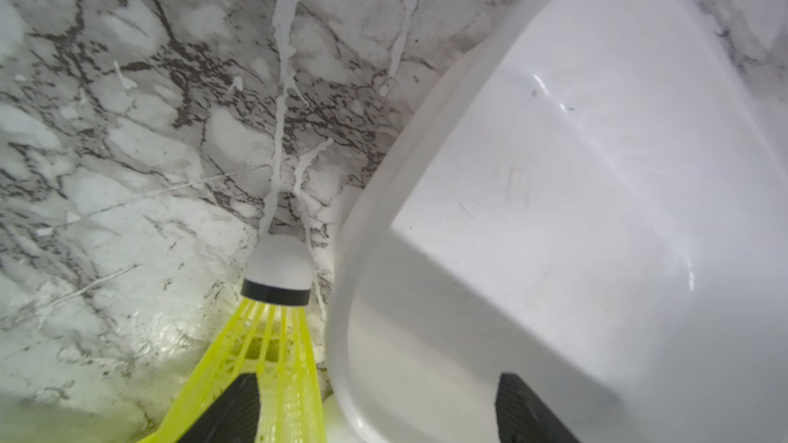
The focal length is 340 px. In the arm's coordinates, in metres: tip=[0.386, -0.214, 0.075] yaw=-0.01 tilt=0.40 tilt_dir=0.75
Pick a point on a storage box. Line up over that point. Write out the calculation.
Storage box: at (613, 203)
Where the gripper would land: (329, 288)
Gap right in the image ≈ 0.157 m
Gap up in the image ≈ 0.029 m
Image right, in the arm's axes = (cos(yaw), sin(yaw)) = (cos(-0.01), sin(-0.01)) = (1.000, -0.010)
Image up, in the arm's axes = (-sin(yaw), cos(yaw)) = (0.010, 1.000)
Move = gap right × image right + gap up × image up = 0.157 × (1.000, -0.010) + 0.029 × (0.010, 1.000) = (0.157, 0.027) m
Goal = tip + move = (0.386, -0.214) + (0.157, 0.027) = (0.543, -0.187) m
Length of the move = √(0.157² + 0.027²) = 0.159 m
Lined up to begin with (within 0.02 m)? 0.159 ≥ 0.02, so no
